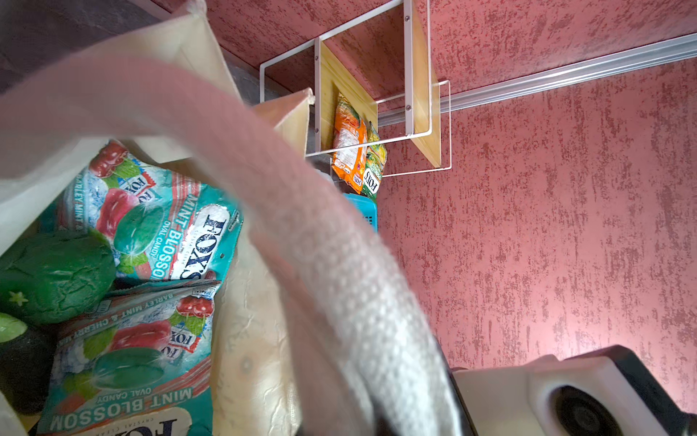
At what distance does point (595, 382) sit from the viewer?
0.090 m

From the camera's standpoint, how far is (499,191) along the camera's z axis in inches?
26.86

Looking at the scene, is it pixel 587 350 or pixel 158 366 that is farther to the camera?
pixel 587 350

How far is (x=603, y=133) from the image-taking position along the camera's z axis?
58.2cm

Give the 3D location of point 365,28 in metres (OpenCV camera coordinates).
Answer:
(0.035, -0.318, 0.442)

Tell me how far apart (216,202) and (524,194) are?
73.2 cm

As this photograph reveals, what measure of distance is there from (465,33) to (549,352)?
73.5 cm

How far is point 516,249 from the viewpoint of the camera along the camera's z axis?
0.664 m

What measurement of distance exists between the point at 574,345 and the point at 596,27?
65.5cm

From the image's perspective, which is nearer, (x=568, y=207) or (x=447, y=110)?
(x=568, y=207)

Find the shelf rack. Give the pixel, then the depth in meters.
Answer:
[422,94], 0.405 meters

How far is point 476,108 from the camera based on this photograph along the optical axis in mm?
708

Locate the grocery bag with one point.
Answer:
(256, 359)

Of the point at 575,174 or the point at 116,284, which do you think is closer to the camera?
the point at 116,284

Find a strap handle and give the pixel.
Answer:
(339,265)

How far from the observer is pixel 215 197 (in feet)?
0.847

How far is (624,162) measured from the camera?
56.5cm

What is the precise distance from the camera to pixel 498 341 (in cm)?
68.4

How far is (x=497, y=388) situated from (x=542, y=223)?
68.4 centimetres

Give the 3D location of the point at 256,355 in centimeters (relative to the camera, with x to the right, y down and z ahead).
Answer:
(-8.2, 11.9, 22.5)
